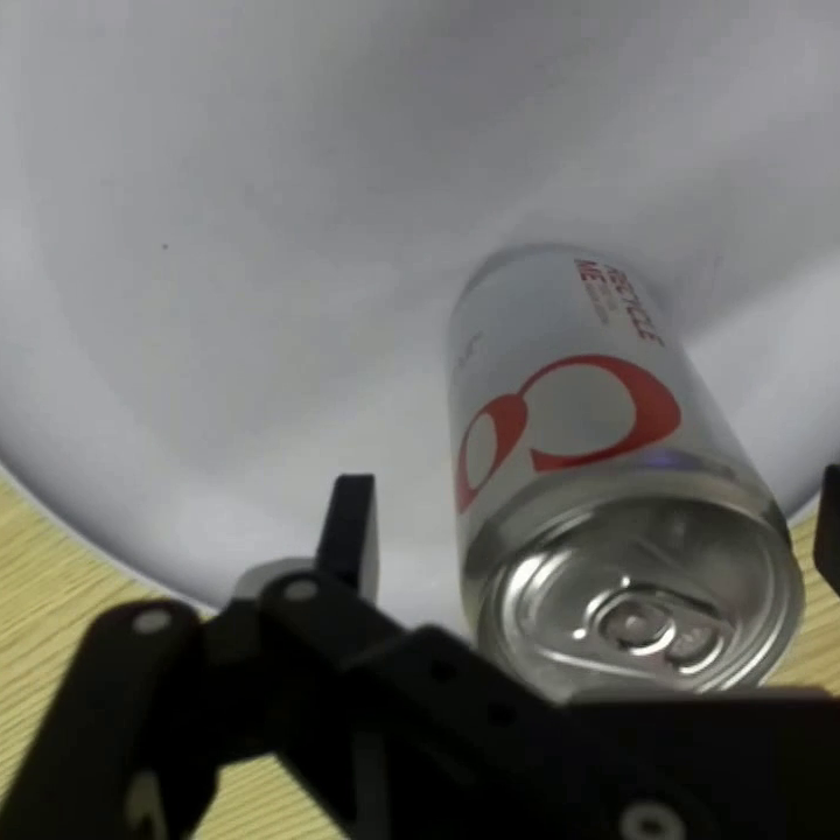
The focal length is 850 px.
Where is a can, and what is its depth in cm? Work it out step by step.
Position in the image: (631, 569)
Endpoints: (454, 479), (747, 459)
Apparent span = √((747 - 454)² + (479 - 459)²) = 294 px
True span ≈ 5.3 cm
Distance from the camera = focal length × true span / apparent span = 850 × 5.3 / 294 = 15.3 cm
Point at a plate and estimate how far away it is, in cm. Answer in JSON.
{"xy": [190, 190], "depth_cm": 21.0}
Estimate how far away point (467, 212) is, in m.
0.21
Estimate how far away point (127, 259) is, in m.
0.22
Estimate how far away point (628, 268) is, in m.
0.22
